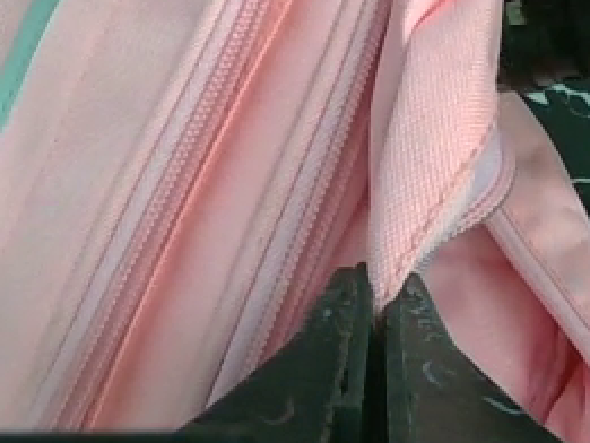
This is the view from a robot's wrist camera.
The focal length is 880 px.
distance from camera to the spot at pixel x=136, y=195 = 15.8 cm
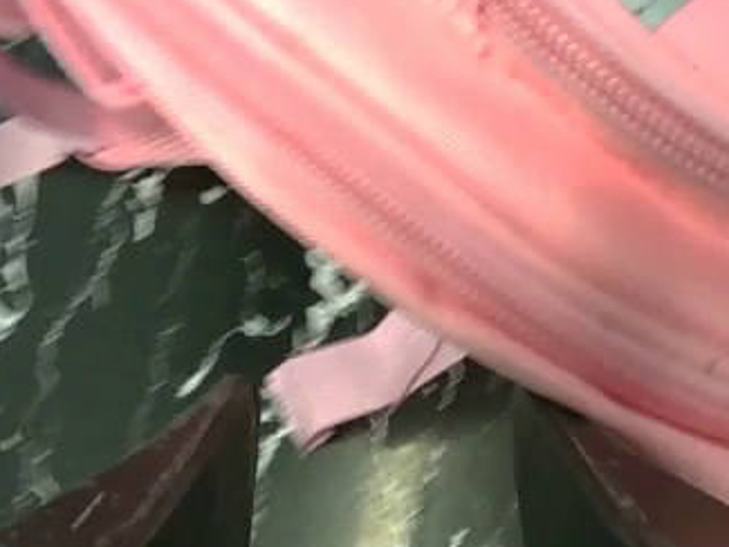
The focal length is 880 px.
distance from camera to the spot at pixel x=575, y=462 = 10.9 cm
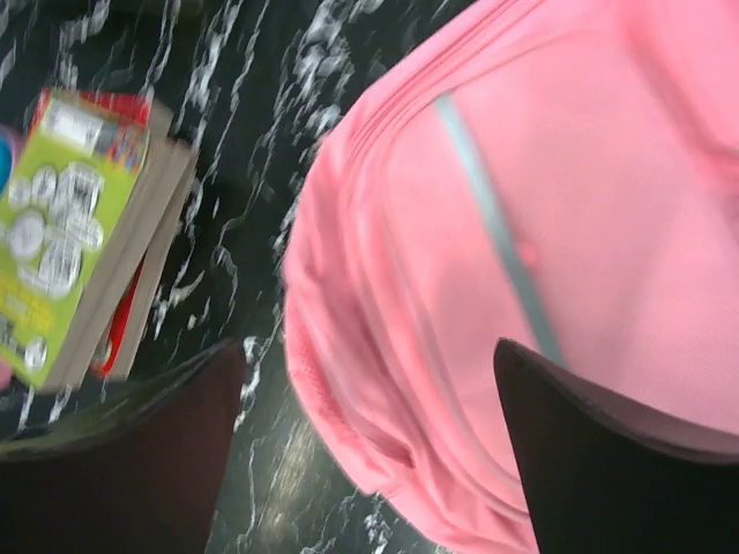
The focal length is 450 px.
distance from camera to the spot at pixel x=32, y=248 = 33.6 cm
